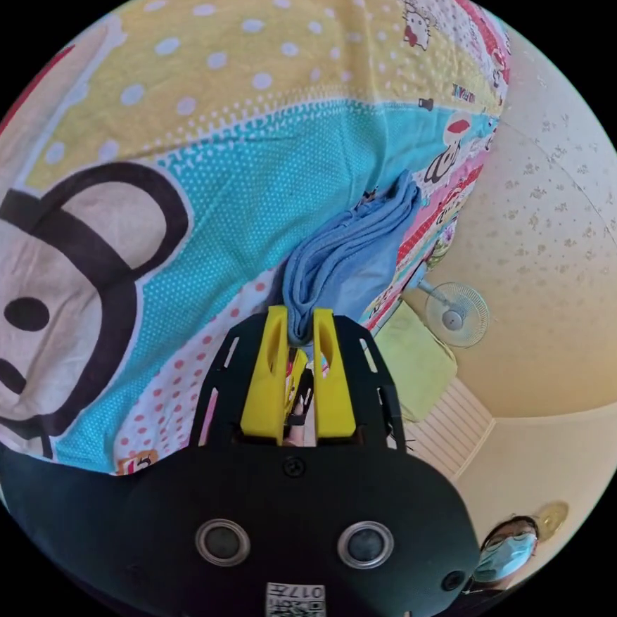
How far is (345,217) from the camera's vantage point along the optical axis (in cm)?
16.7

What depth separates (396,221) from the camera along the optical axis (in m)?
0.183

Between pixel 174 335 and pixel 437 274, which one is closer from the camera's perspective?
pixel 174 335

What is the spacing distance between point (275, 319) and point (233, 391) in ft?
0.154

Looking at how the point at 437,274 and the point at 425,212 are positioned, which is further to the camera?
the point at 437,274

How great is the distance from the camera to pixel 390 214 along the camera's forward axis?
0.585 feet

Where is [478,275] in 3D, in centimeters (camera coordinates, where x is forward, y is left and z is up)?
(109.9, -120.2, 23.9)

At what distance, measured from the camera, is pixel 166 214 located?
0.061m

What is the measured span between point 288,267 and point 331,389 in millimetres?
98

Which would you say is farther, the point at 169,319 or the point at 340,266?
the point at 340,266

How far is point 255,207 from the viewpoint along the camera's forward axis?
0.092m

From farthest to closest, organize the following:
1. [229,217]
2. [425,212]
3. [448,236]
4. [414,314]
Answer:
[414,314]
[448,236]
[425,212]
[229,217]

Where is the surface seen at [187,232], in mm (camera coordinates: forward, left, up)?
(74, 53, 33)

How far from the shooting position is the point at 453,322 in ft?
3.370

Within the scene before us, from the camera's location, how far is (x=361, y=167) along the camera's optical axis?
0.418ft

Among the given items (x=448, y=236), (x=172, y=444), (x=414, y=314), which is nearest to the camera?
(x=172, y=444)

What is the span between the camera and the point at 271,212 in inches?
4.01

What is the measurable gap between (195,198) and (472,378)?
280.5cm

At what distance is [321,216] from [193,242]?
9.4 centimetres

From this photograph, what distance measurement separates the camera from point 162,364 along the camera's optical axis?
0.361ft

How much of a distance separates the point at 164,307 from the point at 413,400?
2444mm

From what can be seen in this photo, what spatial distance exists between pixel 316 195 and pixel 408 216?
12.9cm

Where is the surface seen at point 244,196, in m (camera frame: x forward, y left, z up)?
(0.082, 0.030, 0.052)
